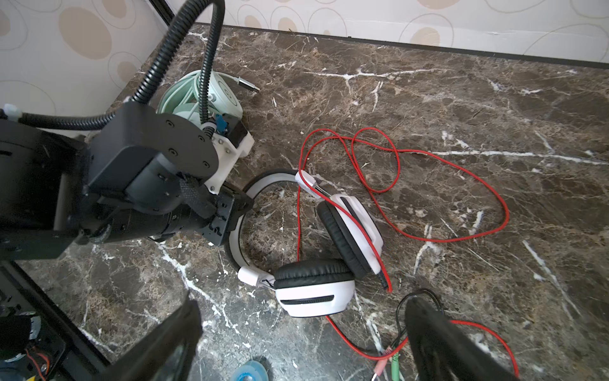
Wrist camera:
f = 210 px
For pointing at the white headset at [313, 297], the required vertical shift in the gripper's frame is down.
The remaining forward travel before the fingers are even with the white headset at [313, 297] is 81 millimeters.
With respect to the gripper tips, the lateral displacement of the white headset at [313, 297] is 11 millimeters right.
